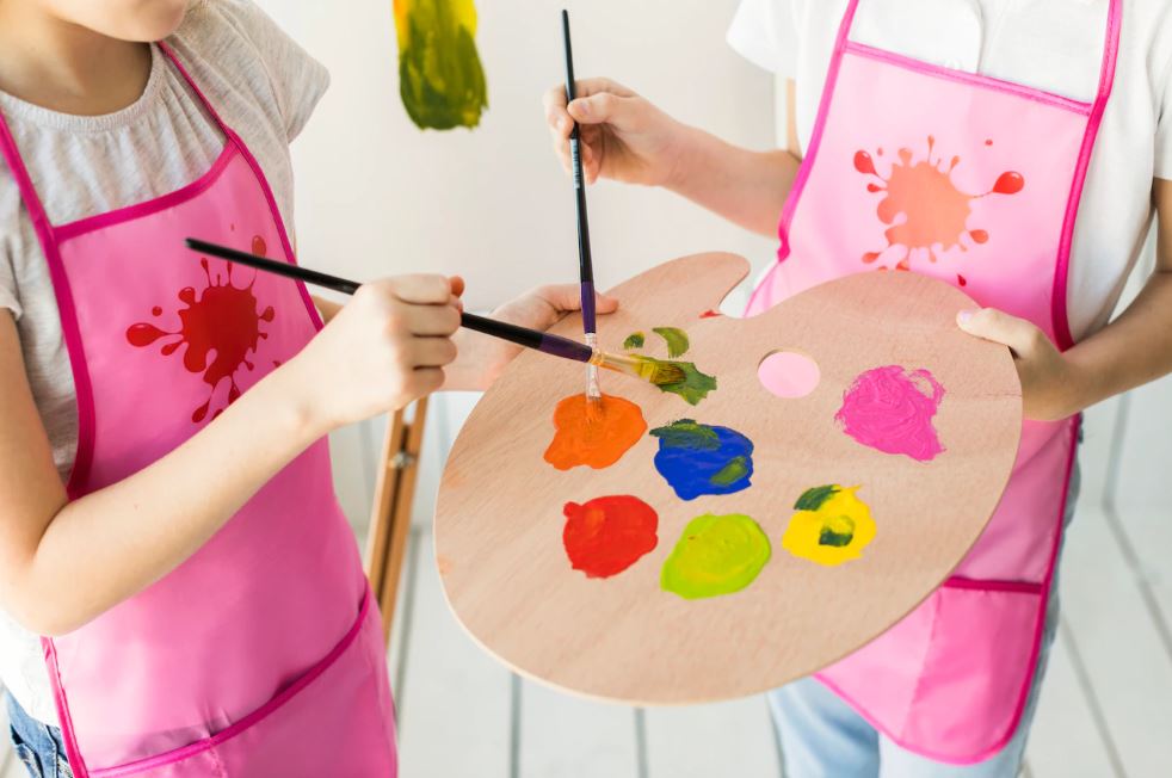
> Judging from the image, how far is the wooden palette at pixel (789, 459) from the spot at (310, 390)?
[a] 424 mm
[b] 279 mm
[c] 644 mm
b
> Give the 3D distance separating the paintbrush at pixel (469, 320) and the spot at (651, 665).
[a] 219 mm
[b] 370 mm
a
> So is the wooden palette further from the camera than 600 mm, would you say?
[a] Yes
[b] No
a
